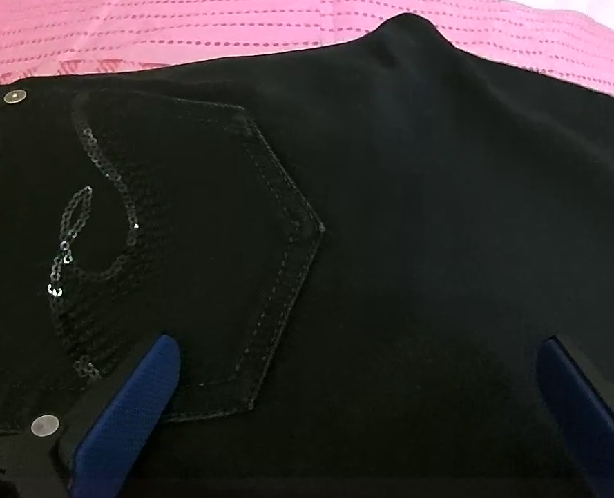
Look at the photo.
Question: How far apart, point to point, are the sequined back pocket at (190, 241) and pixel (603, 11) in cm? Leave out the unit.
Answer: 47.5

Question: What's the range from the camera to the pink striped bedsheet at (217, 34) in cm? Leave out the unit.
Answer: 21.9

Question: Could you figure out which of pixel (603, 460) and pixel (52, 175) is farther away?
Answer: pixel (52, 175)

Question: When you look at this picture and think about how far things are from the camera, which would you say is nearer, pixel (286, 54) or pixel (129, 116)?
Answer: pixel (129, 116)

